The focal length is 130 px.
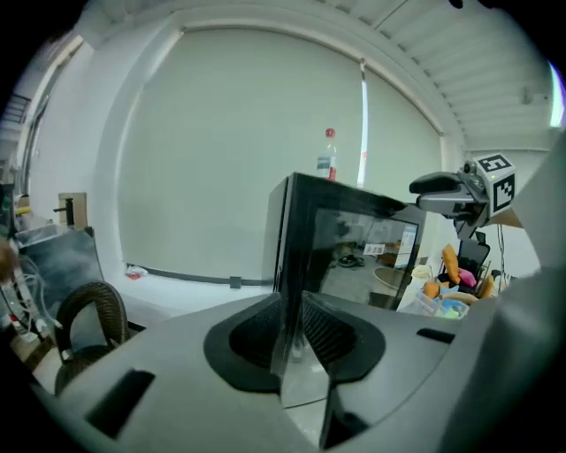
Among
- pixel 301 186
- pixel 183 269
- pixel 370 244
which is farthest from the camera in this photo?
pixel 183 269

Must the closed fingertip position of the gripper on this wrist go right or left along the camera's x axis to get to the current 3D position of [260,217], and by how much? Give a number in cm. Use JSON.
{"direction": "left", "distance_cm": 17.9}

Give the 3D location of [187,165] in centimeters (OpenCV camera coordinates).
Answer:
(-60.2, -36.4, 65.1)

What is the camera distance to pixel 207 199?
729 millimetres

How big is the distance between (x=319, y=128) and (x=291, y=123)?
199 mm

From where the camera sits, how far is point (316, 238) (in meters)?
0.20

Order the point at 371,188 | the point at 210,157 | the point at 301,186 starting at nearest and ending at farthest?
the point at 301,186, the point at 210,157, the point at 371,188

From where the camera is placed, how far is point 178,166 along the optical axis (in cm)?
63.8

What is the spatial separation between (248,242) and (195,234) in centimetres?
35.8

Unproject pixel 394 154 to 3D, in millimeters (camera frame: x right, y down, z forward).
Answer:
(1002, -675, 961)

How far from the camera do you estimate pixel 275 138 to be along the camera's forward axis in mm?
736

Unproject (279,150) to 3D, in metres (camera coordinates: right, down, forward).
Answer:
(-0.053, -0.466, 0.759)

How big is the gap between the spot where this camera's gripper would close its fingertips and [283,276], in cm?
8.8

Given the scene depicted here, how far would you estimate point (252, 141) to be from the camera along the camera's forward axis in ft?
2.33

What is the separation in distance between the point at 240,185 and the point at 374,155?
1.06 m

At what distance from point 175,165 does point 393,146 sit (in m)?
1.75

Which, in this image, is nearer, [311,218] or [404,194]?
[311,218]

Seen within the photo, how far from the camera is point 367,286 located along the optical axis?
0.25 m

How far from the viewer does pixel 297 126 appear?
2.446 feet

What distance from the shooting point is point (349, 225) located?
21.4 cm

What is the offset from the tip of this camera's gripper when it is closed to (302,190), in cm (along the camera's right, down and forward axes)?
(1.2, -10.3, 7.2)

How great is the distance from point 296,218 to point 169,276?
3.788ft

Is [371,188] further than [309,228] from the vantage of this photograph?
Yes

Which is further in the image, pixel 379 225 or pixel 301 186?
pixel 379 225

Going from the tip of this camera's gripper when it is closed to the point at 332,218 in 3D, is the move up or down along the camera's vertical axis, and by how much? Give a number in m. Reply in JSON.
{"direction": "up", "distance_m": 0.066}

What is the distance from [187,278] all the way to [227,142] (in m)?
0.97

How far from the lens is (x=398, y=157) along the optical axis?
0.98 meters
